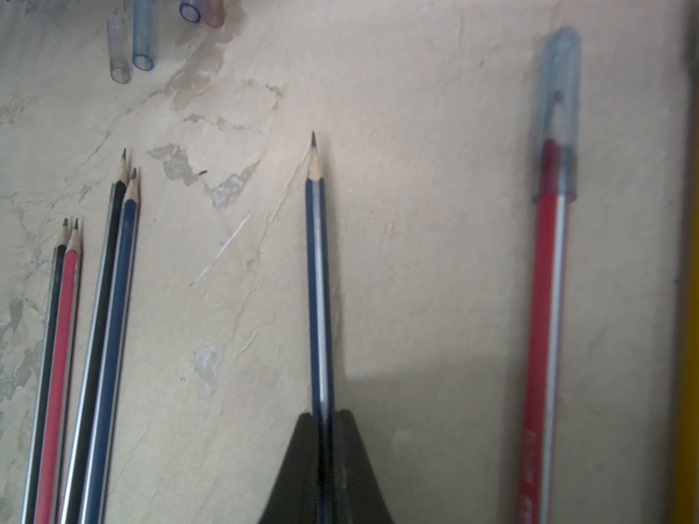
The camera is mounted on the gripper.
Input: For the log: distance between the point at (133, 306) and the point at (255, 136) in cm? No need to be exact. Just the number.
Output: 9
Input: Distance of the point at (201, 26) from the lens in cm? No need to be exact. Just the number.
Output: 16
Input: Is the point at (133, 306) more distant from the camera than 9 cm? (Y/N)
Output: Y
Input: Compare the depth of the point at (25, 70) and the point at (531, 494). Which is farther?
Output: point at (25, 70)
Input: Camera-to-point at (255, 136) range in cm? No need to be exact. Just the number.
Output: 13
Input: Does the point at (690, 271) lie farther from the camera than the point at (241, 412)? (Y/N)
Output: N
